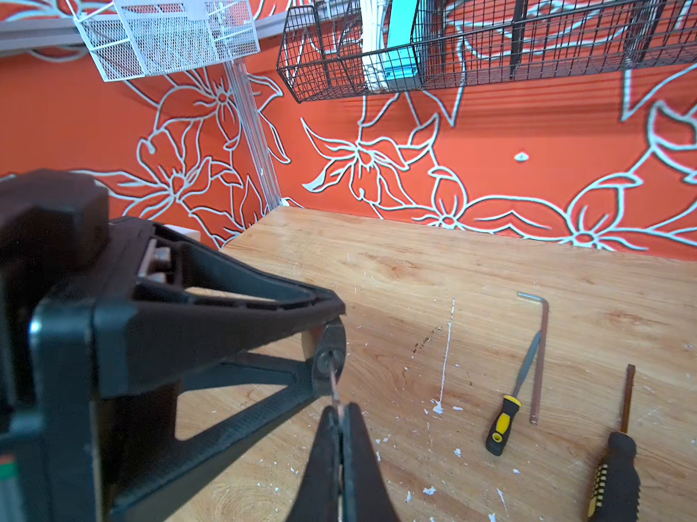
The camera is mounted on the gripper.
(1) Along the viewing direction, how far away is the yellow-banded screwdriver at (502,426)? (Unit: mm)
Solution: 299 mm
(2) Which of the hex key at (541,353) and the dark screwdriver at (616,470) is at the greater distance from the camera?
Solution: the hex key
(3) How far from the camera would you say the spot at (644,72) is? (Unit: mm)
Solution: 389 mm
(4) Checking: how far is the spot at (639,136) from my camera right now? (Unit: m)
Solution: 0.425 m
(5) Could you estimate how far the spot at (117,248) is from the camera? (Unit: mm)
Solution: 85 mm
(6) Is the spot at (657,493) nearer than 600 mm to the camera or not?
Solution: yes
